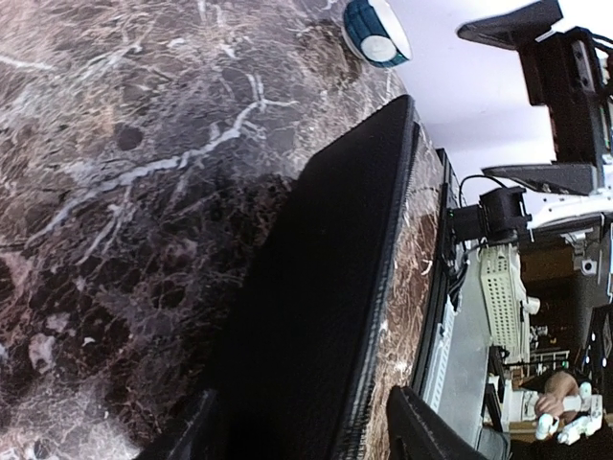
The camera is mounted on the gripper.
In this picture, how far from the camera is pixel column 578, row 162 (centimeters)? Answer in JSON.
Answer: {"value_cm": 16}
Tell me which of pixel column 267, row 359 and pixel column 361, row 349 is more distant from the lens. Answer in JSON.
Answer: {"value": "pixel column 267, row 359"}
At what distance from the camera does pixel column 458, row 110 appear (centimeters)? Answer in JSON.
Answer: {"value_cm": 60}
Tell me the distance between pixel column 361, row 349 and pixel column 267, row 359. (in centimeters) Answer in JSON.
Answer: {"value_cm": 5}
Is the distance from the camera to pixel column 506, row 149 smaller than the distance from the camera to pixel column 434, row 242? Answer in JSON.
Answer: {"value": false}
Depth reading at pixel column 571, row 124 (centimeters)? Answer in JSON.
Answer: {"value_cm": 17}
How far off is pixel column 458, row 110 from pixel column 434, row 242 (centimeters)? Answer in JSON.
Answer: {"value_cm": 32}
